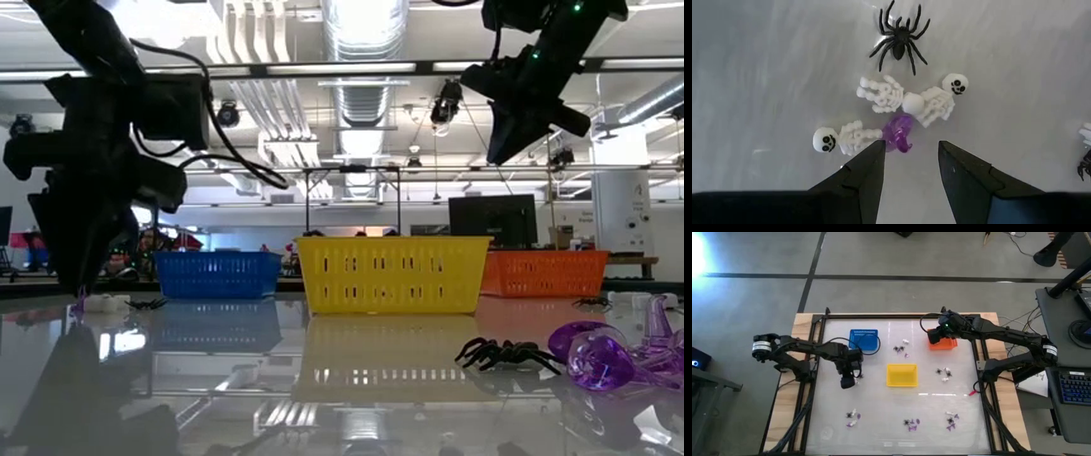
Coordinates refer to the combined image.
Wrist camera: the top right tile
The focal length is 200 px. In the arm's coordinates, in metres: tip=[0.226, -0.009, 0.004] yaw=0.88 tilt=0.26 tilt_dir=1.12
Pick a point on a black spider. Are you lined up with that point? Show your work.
Black spider: pixel (899, 38)
Where the gripper would land: (908, 145)
Gap right in the picture ≈ -0.003 m
Gap up in the picture ≈ 0.057 m
Picture right, in the arm's axes = (cos(yaw), sin(yaw)) = (cos(0.88), sin(0.88)) = (0.637, 0.771)
Picture up, in the arm's axes = (-sin(yaw), cos(yaw)) = (-0.771, 0.637)
Move = gap right × picture right + gap up × picture up = -0.003 × (0.637, 0.771) + 0.057 × (-0.771, 0.637) = (-0.046, 0.034) m
Goal = tip + move = (0.226, -0.009) + (-0.046, 0.034) = (0.180, 0.025) m
Distance to move = √((-0.046)² + 0.034²) = 0.057 m
Lined up (within 0.02 m)? 0.057 ≥ 0.02, so no
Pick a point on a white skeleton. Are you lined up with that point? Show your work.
White skeleton: pixel (847, 138)
Where the gripper would land: (908, 145)
Gap right in the picture ≈ -0.033 m
Gap up in the picture ≈ 0.007 m
Picture right, in the arm's axes = (cos(yaw), sin(yaw)) = (cos(0.88), sin(0.88)) = (0.637, 0.771)
Picture up, in the arm's axes = (-sin(yaw), cos(yaw)) = (-0.771, 0.637)
Move = gap right × picture right + gap up × picture up = -0.033 × (0.637, 0.771) + 0.007 × (-0.771, 0.637) = (-0.026, -0.021) m
Goal = tip + move = (0.226, -0.009) + (-0.026, -0.021) = (0.200, -0.030) m
Distance to move = √((-0.026)² + (-0.021)²) = 0.033 m
Lined up (within 0.02 m)? 0.033 ≥ 0.02, so no
